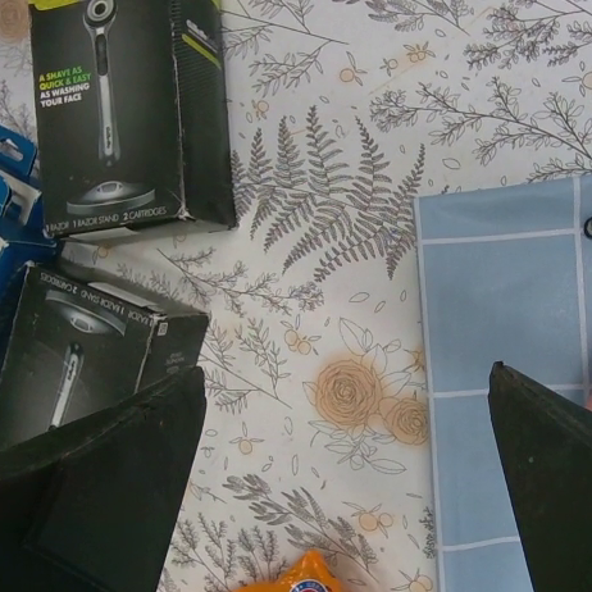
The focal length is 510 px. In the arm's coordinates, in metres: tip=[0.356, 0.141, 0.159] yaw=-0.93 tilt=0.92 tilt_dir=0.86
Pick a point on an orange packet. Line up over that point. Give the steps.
Orange packet: pixel (306, 590)
Where the gripper would land: (418, 350)
Offset right in the picture ≈ -0.061 m
Offset up in the picture ≈ -0.139 m
Picture right, in the arm's axes = (cos(yaw), sin(yaw)) = (cos(-0.93), sin(-0.93)) = (0.598, -0.802)
Picture up, in the arm's axes = (-sin(yaw), cos(yaw)) = (0.802, 0.598)
Move = offset right * picture right + offset up * picture up = -0.061 * (0.598, -0.802) + (-0.139) * (0.802, 0.598) = (-0.148, -0.034) m
Target = tip + move = (0.356, 0.141) + (-0.148, -0.034) = (0.208, 0.107) m
Length of the move = sqrt((-0.148)^2 + (-0.034)^2) = 0.152 m
Already lined up (within 0.02 m)? 0.152 >= 0.02, so no
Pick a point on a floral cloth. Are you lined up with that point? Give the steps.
Floral cloth: pixel (372, 103)
Where the gripper would land: (418, 350)
Offset right in the picture ≈ -0.026 m
Offset up in the picture ≈ 0.143 m
Picture right, in the arm's axes = (cos(yaw), sin(yaw)) = (cos(-0.93), sin(-0.93)) = (0.598, -0.802)
Picture up, in the arm's axes = (-sin(yaw), cos(yaw)) = (0.802, 0.598)
Move = offset right * picture right + offset up * picture up = -0.026 * (0.598, -0.802) + 0.143 * (0.802, 0.598) = (0.099, 0.106) m
Target = tip + move = (0.356, 0.141) + (0.099, 0.106) = (0.455, 0.247) m
Length of the move = sqrt(0.099^2 + 0.106^2) = 0.145 m
Lined up (within 0.02 m)? 0.145 >= 0.02, so no
